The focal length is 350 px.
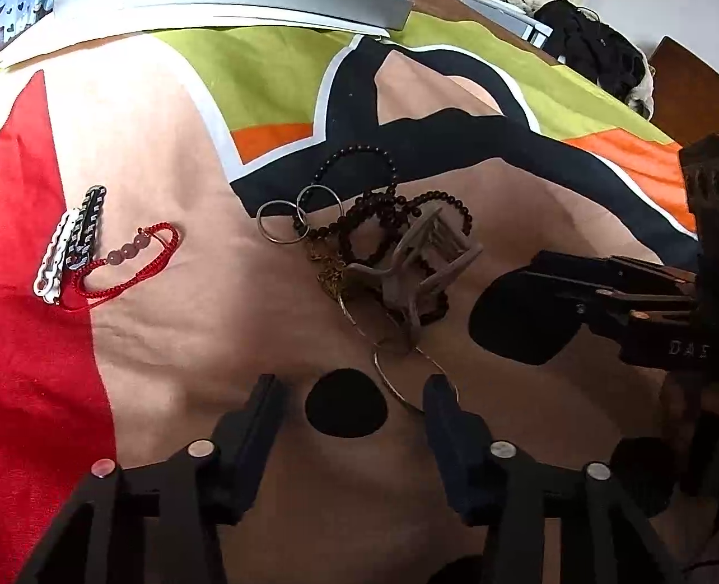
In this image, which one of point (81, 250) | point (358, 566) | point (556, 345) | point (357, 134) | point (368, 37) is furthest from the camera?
point (368, 37)

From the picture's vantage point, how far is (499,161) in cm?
23.6

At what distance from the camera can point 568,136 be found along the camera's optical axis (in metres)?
0.308

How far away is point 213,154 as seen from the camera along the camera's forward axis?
0.591ft

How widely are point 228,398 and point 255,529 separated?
47mm

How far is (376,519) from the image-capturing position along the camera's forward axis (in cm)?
8.3

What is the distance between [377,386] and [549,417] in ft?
0.312

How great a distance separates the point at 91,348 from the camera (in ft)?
0.364

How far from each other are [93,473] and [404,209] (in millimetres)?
197

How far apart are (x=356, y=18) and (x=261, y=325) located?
0.281 metres

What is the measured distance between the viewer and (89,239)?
13.7cm

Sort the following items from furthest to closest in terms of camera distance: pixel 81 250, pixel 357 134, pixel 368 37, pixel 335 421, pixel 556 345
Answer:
pixel 368 37 > pixel 357 134 > pixel 556 345 > pixel 81 250 > pixel 335 421

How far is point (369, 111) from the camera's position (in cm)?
21.2

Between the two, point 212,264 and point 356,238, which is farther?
point 356,238

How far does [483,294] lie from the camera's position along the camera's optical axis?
20.1 cm

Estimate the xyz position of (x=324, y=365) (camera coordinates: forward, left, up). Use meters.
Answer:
(0.124, 0.013, -0.027)

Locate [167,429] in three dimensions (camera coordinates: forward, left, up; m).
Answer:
(0.098, 0.066, -0.047)

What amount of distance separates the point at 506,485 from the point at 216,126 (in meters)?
0.220

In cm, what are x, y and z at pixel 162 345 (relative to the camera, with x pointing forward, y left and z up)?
(12.3, 8.0, -2.2)

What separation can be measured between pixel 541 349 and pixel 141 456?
7.95 inches

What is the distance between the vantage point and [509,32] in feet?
1.465

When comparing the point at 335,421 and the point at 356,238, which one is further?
the point at 356,238

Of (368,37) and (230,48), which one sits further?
(368,37)
